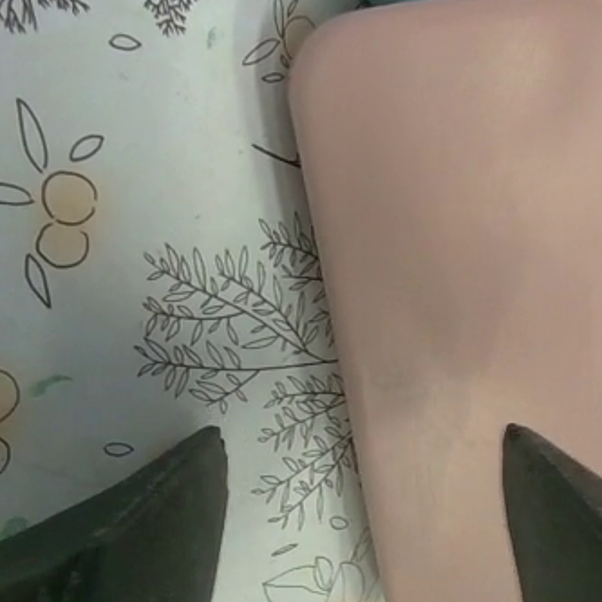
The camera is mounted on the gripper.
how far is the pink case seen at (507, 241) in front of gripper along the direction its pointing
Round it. 3 centimetres
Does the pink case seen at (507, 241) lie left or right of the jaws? right
